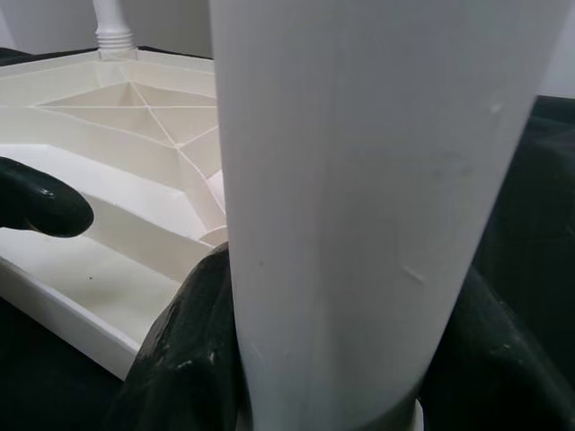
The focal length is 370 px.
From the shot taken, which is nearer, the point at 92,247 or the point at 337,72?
the point at 337,72

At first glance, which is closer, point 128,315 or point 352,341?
point 352,341

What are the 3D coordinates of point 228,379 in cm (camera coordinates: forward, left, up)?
(5.6, 0.9, -2.6)

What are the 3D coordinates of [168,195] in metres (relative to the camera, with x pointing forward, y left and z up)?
(0.255, 0.083, 0.011)

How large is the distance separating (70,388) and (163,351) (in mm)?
115

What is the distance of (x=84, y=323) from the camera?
0.426 feet

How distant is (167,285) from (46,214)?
0.081m

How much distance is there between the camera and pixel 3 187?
0.407ft

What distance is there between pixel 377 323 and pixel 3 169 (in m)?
0.136

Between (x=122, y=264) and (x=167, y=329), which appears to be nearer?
(x=167, y=329)

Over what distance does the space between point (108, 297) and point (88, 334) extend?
5.1 centimetres

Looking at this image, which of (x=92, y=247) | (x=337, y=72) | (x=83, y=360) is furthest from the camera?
(x=92, y=247)

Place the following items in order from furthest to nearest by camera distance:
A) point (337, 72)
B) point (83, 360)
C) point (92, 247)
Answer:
1. point (92, 247)
2. point (83, 360)
3. point (337, 72)

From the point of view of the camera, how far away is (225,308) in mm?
60

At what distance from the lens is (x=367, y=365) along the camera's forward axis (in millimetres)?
55

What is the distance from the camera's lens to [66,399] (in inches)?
5.31

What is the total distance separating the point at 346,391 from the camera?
0.185 feet

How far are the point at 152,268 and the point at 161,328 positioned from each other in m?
0.152

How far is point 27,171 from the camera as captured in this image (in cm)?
12.5

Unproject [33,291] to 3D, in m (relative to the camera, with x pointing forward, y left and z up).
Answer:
(0.142, 0.100, -0.032)

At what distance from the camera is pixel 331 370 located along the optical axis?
5.5 cm

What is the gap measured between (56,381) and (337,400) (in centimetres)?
13.3

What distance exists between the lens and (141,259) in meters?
0.203
